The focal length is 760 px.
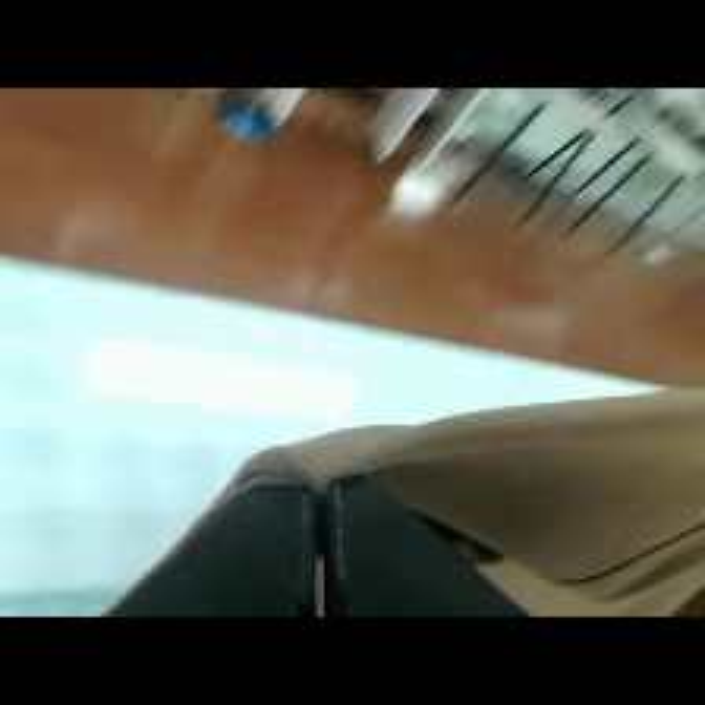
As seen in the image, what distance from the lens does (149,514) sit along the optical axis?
68.4 cm

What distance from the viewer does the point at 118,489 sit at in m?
0.682

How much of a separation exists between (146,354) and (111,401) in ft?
0.259

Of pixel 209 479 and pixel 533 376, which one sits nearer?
pixel 209 479

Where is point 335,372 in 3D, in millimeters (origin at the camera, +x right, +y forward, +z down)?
(8, 937, 10)

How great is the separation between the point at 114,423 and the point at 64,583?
0.555ft

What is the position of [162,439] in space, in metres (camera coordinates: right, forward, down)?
(-0.163, 0.742, 0.073)

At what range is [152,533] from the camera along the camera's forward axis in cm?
67.3

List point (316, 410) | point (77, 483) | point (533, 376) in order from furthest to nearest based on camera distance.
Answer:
point (533, 376), point (316, 410), point (77, 483)

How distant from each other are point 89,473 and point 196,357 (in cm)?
20.0

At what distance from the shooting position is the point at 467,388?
1.068 metres

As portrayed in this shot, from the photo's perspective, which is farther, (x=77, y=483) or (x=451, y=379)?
(x=451, y=379)

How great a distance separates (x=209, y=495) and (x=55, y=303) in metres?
0.255

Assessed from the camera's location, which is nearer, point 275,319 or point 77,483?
point 77,483

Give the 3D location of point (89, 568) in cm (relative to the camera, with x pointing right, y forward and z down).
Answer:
(-19.7, 62.4, 16.8)

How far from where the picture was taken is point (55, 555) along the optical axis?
24.25 inches

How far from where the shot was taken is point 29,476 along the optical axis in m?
0.647

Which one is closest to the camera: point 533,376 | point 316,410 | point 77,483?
point 77,483

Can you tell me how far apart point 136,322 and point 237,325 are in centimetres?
12.8

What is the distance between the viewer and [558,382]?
1.211 m

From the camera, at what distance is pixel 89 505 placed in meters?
0.659

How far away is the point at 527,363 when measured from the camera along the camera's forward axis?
1.199 meters

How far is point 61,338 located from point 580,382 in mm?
846
